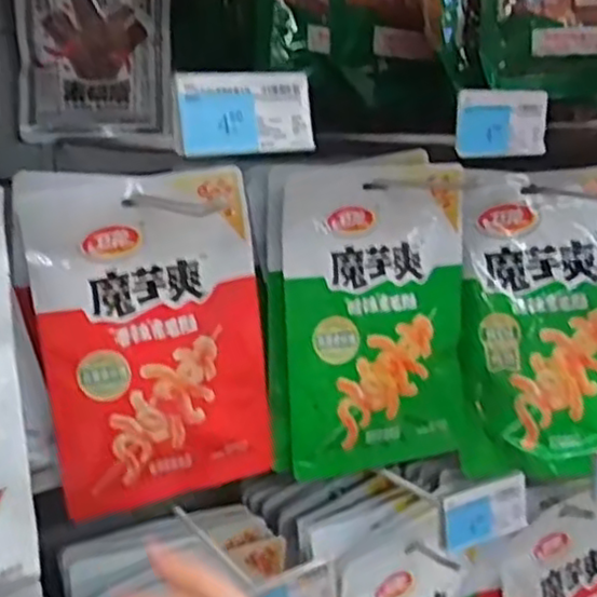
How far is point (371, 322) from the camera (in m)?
0.625
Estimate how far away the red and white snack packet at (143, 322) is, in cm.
58.0
